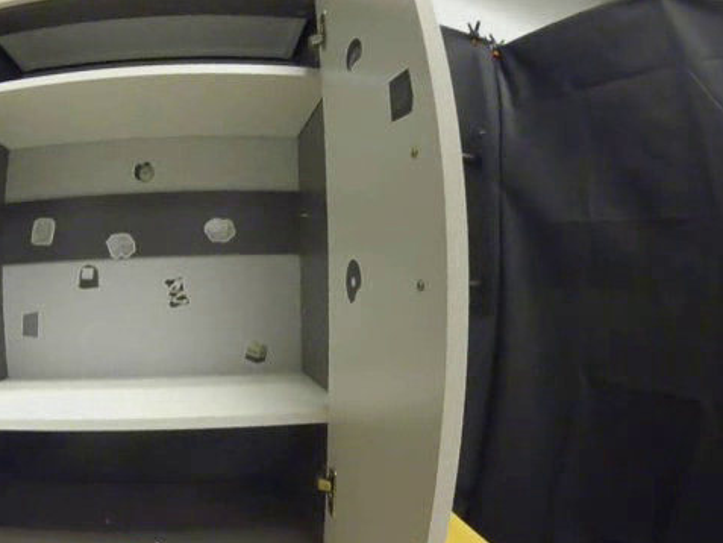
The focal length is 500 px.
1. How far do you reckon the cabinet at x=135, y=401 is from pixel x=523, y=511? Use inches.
39.9
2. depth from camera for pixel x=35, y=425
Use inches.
15.9
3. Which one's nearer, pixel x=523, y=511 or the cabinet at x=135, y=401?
cabinet at x=135, y=401
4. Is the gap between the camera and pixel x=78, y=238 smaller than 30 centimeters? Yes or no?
no
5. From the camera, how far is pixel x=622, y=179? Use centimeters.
97.4
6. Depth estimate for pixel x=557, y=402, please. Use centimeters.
105.4
